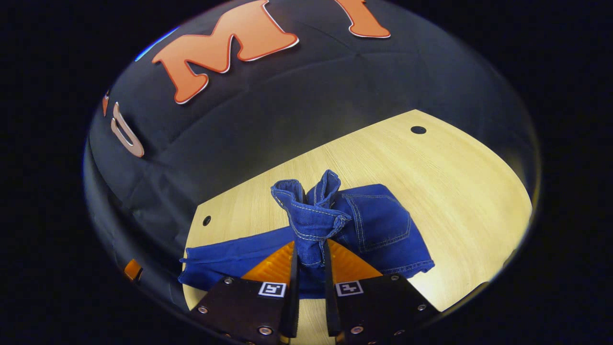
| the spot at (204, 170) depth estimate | 43 centimeters |
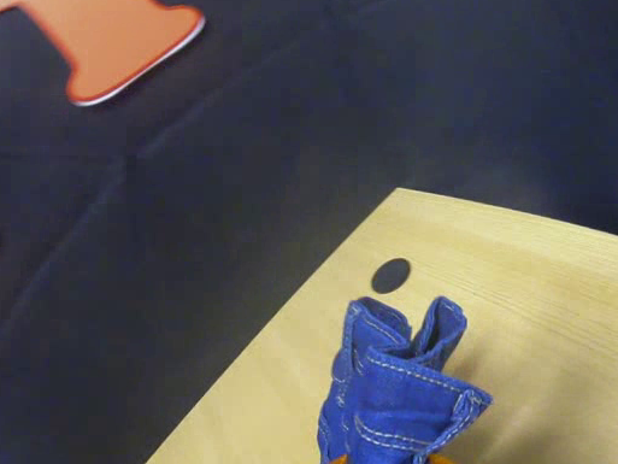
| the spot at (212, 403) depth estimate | 47 centimeters |
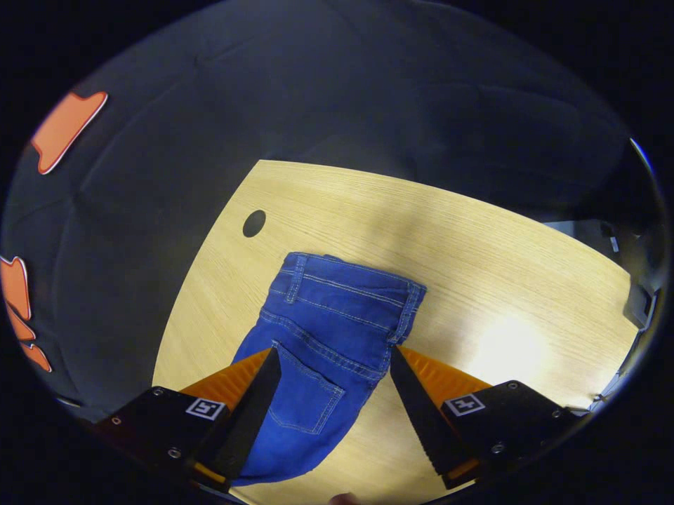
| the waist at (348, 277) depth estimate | 22 centimeters |
